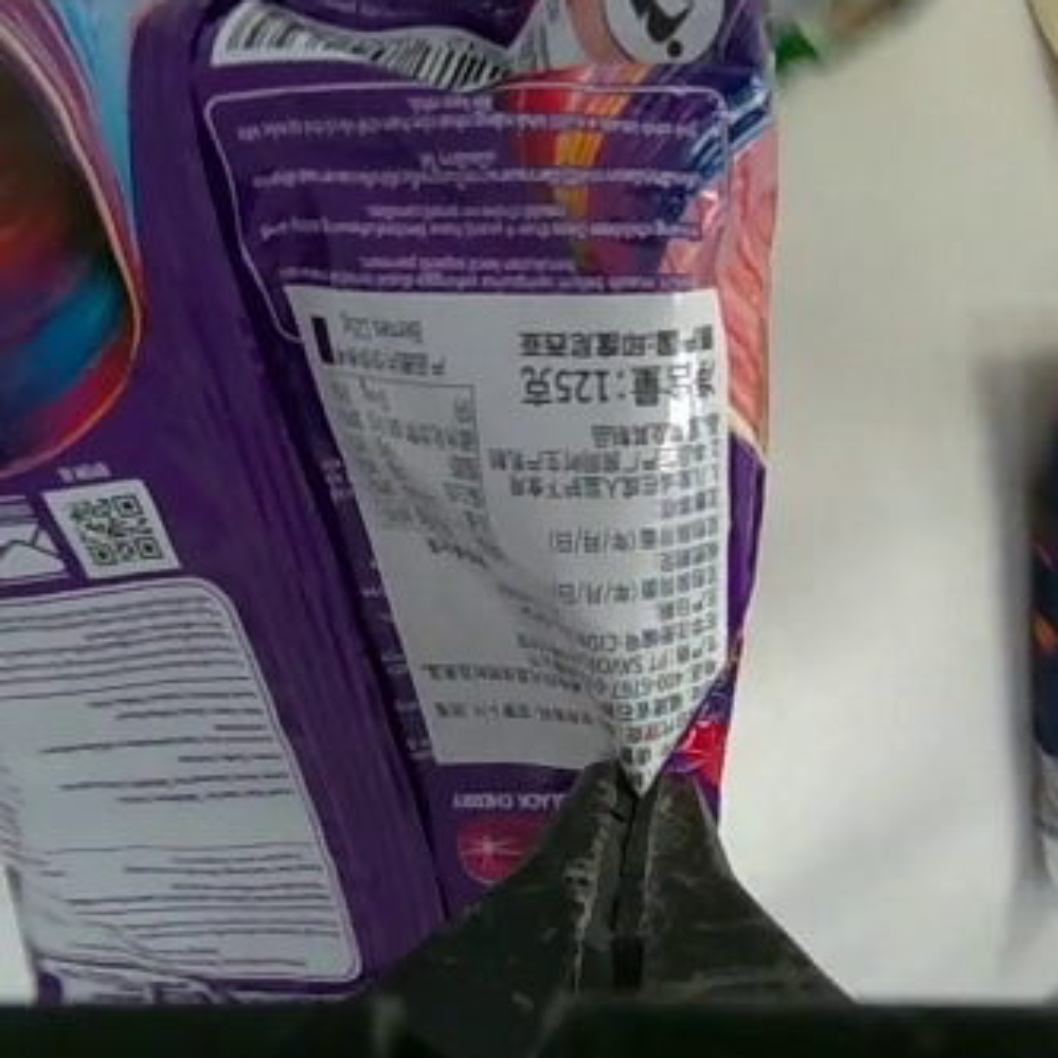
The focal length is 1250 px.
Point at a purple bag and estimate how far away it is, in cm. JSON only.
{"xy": [490, 138], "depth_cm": 11.5}
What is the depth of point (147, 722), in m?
0.154
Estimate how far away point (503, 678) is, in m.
0.141
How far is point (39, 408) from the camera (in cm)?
13.7
